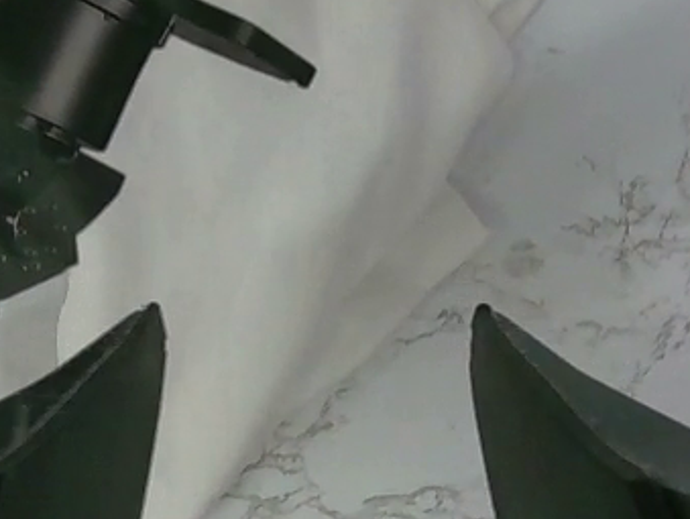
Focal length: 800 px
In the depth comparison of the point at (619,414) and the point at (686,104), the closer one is the point at (619,414).
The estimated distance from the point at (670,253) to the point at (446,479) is 10.9 centimetres.
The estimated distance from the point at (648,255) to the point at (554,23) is 8.4 centimetres.
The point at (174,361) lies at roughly 22.3 centimetres from the camera.
